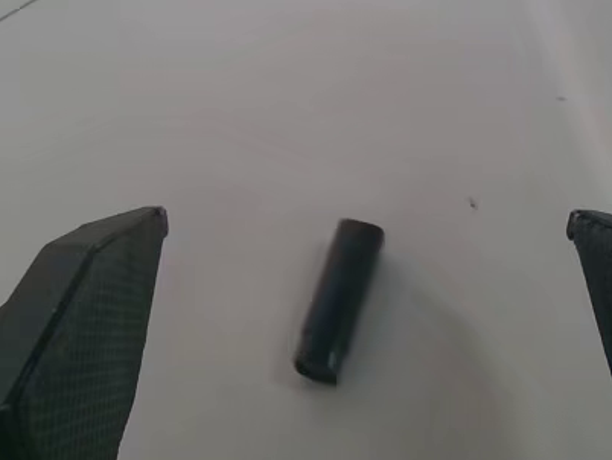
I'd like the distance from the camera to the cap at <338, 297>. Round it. 5in
